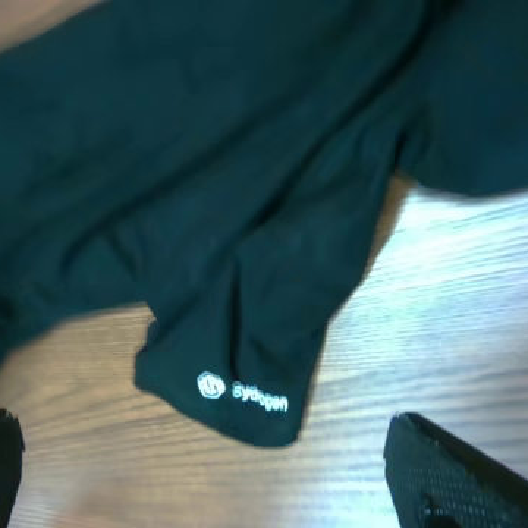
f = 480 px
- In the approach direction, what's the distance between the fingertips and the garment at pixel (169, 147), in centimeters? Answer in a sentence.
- The remaining forward travel before the fingers are even with the garment at pixel (169, 147) is 31.8 cm.
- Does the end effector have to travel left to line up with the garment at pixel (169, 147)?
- Yes.
